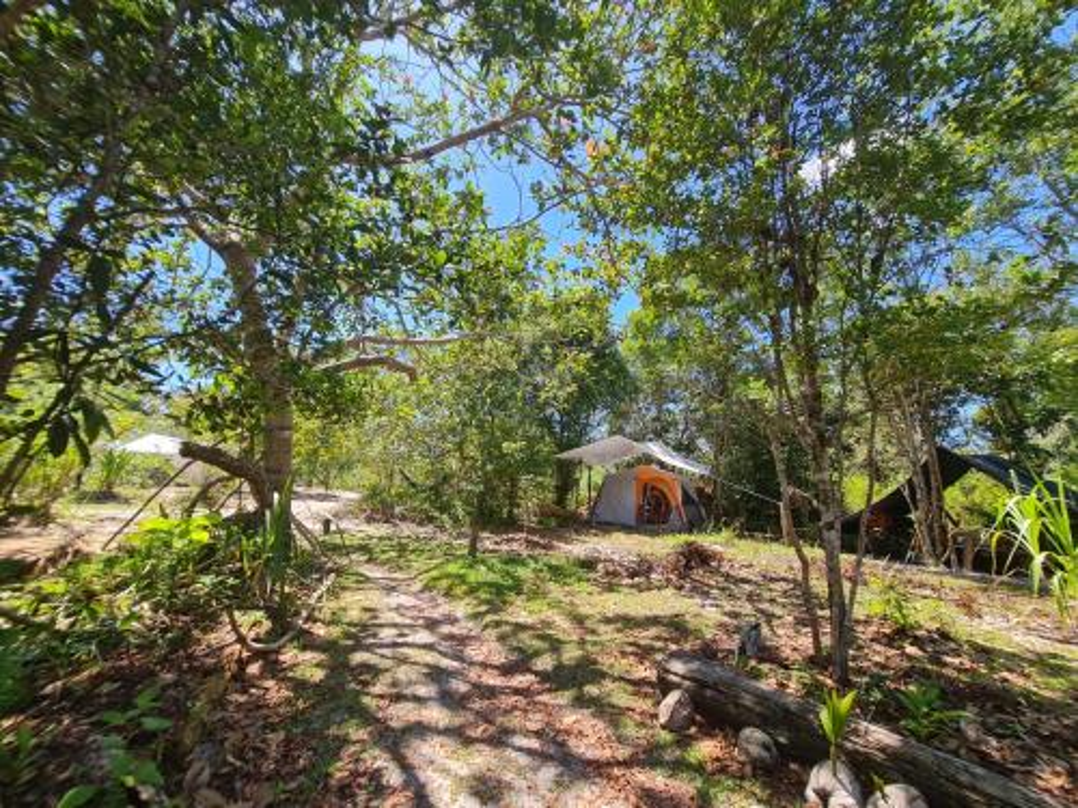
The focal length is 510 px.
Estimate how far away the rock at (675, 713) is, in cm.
320.1
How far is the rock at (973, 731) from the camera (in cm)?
295.3
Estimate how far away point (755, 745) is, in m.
2.830
